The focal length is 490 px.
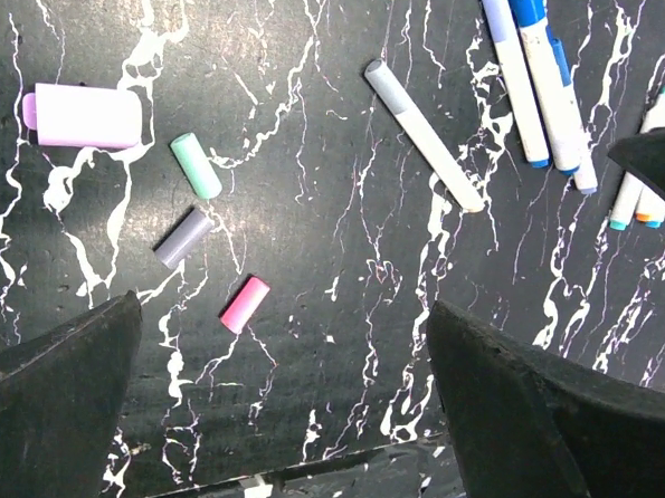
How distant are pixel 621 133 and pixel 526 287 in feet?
0.447

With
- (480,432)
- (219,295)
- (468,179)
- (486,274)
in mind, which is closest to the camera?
(480,432)

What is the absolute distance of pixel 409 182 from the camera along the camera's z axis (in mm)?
296

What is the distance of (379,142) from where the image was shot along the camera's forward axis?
27.6 cm

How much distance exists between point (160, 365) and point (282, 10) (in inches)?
7.49

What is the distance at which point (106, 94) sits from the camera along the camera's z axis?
0.184m

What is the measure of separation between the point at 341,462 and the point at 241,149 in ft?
0.795

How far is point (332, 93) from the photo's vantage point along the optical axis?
0.251 metres

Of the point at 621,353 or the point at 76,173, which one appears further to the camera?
the point at 621,353

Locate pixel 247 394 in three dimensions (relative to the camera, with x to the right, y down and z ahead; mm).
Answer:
(-51, 88, 288)

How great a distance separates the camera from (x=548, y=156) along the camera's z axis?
334 mm

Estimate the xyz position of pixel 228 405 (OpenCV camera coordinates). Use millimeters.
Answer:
(-62, 94, 284)

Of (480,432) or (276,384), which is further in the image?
(276,384)

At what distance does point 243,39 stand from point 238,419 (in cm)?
21.4

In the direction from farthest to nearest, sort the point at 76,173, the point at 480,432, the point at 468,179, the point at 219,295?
1. the point at 468,179
2. the point at 219,295
3. the point at 76,173
4. the point at 480,432

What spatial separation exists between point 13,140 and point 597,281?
1.452 ft

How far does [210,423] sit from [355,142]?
0.604 ft

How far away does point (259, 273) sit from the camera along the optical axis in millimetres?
265

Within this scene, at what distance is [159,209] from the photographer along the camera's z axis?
22.5 centimetres

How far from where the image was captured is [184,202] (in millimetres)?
231

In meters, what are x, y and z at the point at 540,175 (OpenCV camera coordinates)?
(0.145, -0.052, 0.353)

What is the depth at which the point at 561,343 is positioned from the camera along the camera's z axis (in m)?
0.440

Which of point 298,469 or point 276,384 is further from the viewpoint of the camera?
point 298,469
